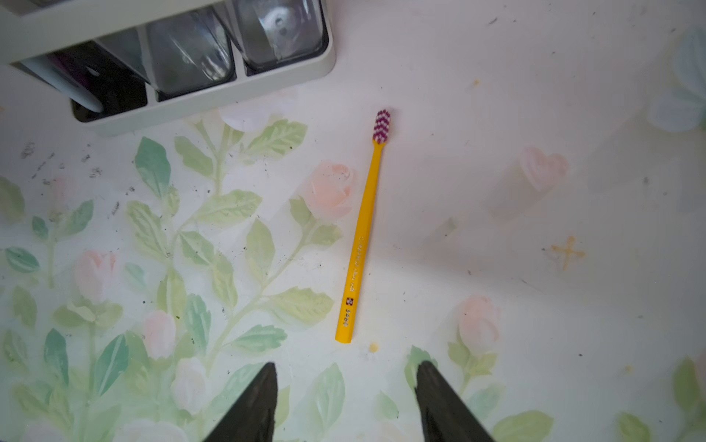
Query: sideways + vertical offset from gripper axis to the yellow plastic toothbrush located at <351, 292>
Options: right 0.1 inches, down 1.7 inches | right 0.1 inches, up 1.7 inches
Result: right 0.1 inches, down 1.7 inches
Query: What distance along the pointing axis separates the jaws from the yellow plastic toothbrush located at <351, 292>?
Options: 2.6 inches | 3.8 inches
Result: 3.8 inches
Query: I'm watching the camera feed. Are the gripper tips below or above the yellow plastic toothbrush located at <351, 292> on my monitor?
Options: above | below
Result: below
